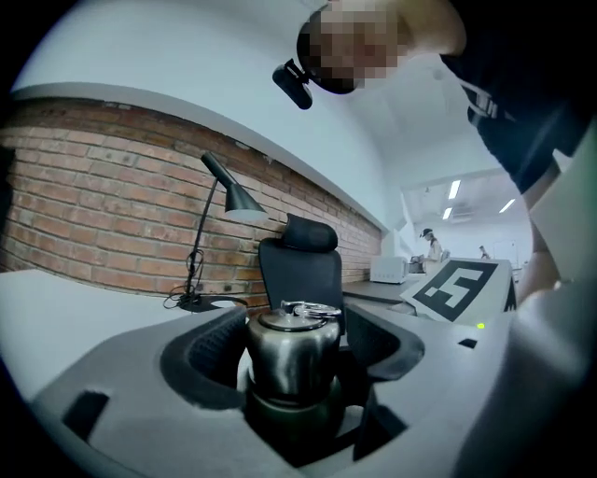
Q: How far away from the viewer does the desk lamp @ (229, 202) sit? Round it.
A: about 41 cm
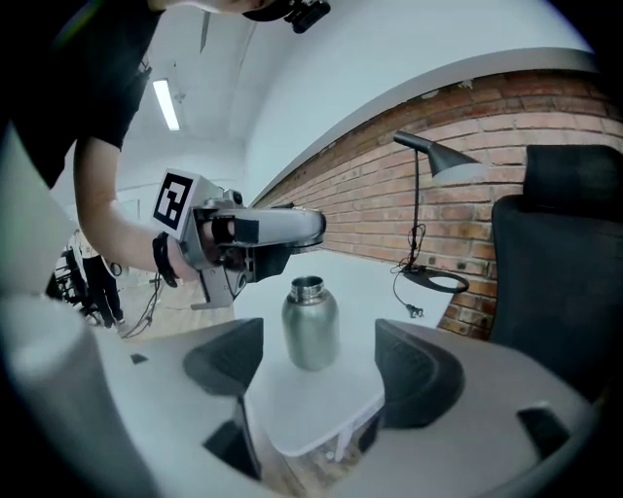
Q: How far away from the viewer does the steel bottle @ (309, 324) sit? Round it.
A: about 15 cm
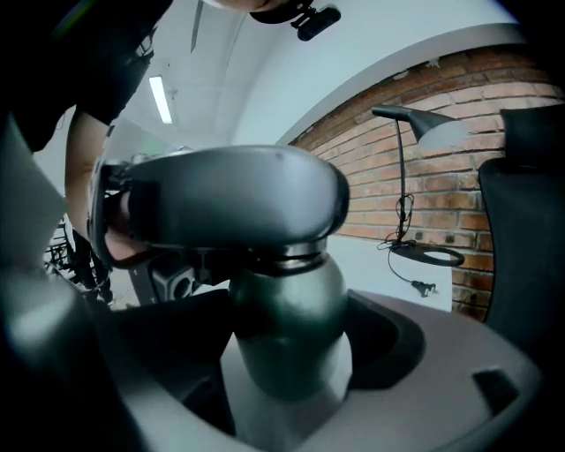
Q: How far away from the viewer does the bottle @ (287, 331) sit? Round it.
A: about 7 cm
